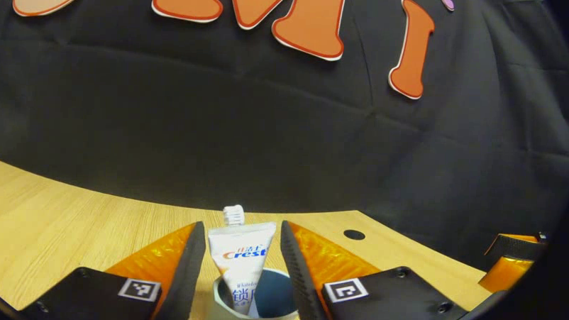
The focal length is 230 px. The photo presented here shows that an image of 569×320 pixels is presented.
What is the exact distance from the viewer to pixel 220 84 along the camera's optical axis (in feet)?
1.225

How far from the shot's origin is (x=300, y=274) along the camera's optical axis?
92 mm

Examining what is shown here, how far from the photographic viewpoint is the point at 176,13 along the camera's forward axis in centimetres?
27.0

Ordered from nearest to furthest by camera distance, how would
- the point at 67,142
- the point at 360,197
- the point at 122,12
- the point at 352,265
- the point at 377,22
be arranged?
the point at 352,265 < the point at 122,12 < the point at 67,142 < the point at 377,22 < the point at 360,197

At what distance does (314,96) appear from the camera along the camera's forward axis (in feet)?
1.513

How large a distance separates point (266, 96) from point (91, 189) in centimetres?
45.0

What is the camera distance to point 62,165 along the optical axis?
12.38 inches

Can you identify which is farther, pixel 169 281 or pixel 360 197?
pixel 360 197

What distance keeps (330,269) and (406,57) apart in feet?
2.074

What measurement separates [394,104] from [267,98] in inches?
14.26

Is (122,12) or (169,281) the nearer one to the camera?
(169,281)

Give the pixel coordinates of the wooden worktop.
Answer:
[36,224]

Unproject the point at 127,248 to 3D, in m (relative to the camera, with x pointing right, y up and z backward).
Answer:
(-0.240, -0.177, -0.278)

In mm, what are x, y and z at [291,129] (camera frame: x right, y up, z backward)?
(17, 72, -475)

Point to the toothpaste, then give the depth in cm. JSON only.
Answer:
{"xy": [242, 267], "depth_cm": 13.3}

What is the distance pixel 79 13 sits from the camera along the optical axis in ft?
0.613

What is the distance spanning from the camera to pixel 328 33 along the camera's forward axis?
402 mm

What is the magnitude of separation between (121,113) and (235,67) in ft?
0.773

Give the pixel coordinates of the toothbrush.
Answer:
(233, 215)

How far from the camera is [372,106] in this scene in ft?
1.781
